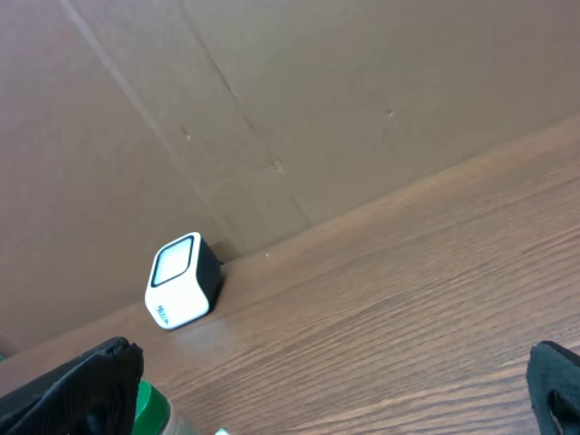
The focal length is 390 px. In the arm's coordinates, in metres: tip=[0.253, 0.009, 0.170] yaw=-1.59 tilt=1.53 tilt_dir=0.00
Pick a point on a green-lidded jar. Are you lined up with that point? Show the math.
Green-lidded jar: at (150, 405)
Going straight down, the gripper lands: below the image
Offset right in the image ≈ -0.220 m
Offset up in the image ≈ 0.131 m
Image right, in the arm's axes = (cos(yaw), sin(yaw)) = (cos(-1.59), sin(-1.59)) = (-0.019, -1.000)
Image up, in the arm's axes = (-sin(yaw), cos(yaw)) = (1.000, -0.019)
Move = offset right · image right + offset up · image up = -0.220 · (-0.019, -1.000) + 0.131 · (1.000, -0.019) = (0.135, 0.218) m
New position = tip + move = (0.253, 0.009) + (0.135, 0.218) = (0.388, 0.227) m
Length of the move = √(0.135² + 0.218²) = 0.256 m
Lined up (within 0.02 m)? 0.256 ≥ 0.02, so no
